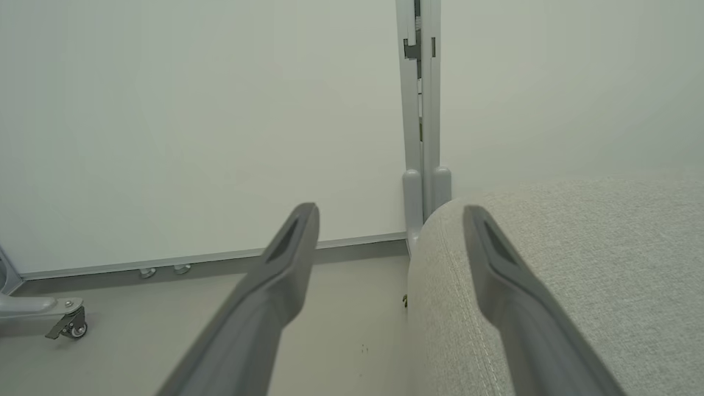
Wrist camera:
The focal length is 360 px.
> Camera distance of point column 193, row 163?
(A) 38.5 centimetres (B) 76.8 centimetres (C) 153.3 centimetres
(B) 76.8 centimetres
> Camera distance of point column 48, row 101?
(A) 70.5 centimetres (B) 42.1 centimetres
(A) 70.5 centimetres
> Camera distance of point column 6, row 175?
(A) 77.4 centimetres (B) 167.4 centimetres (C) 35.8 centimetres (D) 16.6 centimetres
(A) 77.4 centimetres
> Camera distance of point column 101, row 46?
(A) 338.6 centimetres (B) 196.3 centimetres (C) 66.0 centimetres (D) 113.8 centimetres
(C) 66.0 centimetres
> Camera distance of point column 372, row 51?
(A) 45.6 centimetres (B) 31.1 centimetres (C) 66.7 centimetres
(C) 66.7 centimetres
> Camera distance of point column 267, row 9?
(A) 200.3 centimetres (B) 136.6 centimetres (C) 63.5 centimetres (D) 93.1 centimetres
(C) 63.5 centimetres
